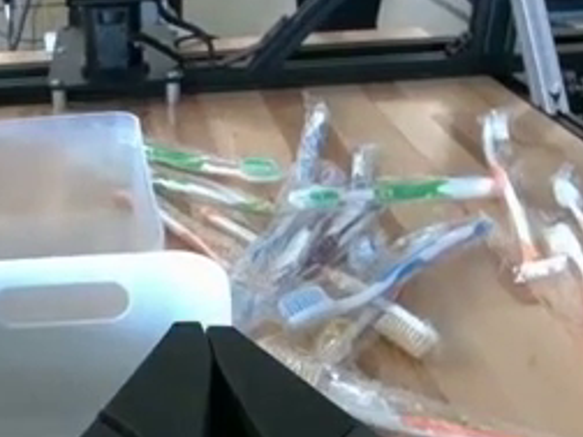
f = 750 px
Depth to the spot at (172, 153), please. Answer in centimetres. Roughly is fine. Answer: 58
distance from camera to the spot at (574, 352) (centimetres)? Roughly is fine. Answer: 40
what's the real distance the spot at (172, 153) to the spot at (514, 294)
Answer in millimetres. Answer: 268
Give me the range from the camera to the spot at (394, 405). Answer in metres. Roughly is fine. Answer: 0.32
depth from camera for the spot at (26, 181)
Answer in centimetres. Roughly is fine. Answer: 49
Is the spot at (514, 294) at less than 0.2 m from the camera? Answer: no
